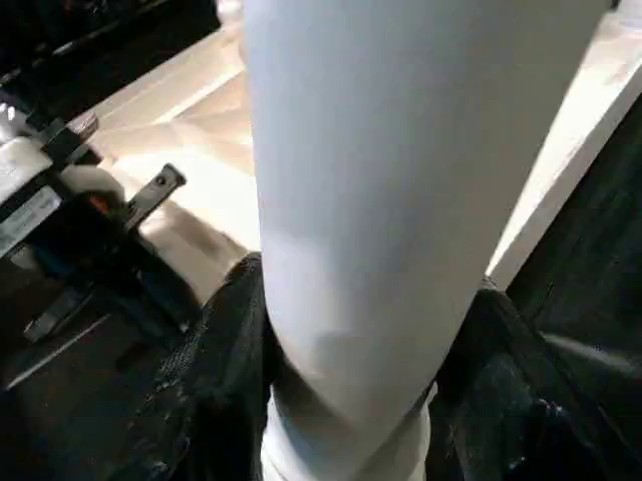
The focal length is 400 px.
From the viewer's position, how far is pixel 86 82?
0.673m

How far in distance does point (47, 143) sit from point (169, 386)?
0.522ft

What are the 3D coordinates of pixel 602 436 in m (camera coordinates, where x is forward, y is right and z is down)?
(0.050, 0.037, 0.026)

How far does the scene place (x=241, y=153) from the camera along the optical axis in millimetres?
379

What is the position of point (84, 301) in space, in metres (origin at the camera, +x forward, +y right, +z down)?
(0.250, -0.148, 0.039)

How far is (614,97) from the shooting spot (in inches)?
11.08

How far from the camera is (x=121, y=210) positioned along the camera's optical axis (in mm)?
241

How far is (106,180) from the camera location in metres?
0.246

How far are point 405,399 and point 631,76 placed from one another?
0.340 meters

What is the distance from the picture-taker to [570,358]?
197 mm

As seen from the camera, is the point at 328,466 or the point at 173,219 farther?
the point at 173,219

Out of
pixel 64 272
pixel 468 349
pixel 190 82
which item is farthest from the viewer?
pixel 190 82

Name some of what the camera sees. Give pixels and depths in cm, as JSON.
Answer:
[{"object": "tube", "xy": [372, 201], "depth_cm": 5.0}]

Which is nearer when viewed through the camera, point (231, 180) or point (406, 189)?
point (406, 189)

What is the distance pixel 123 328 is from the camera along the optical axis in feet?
0.968

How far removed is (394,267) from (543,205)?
22.9 cm

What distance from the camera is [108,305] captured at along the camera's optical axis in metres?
0.240

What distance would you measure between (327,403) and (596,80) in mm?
344
